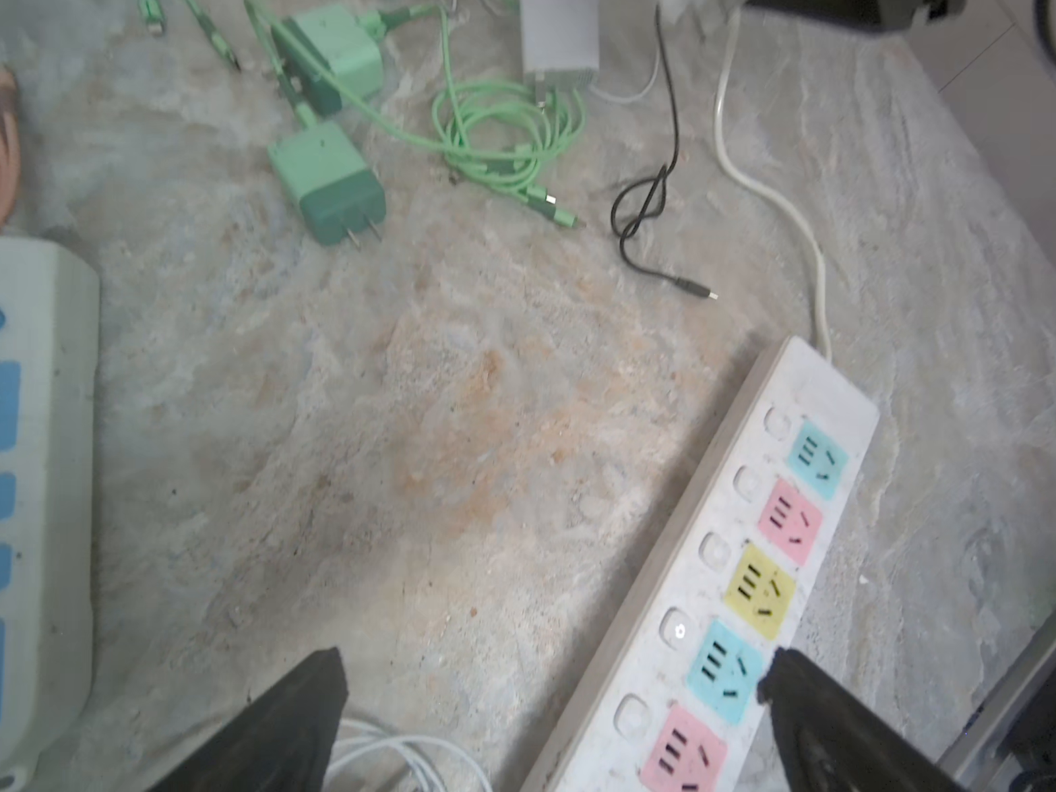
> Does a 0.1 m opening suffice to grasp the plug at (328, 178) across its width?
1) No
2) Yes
2) Yes
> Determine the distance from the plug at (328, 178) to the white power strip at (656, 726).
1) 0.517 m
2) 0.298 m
2) 0.298 m
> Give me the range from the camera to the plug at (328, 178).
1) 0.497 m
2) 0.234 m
2) 0.234 m
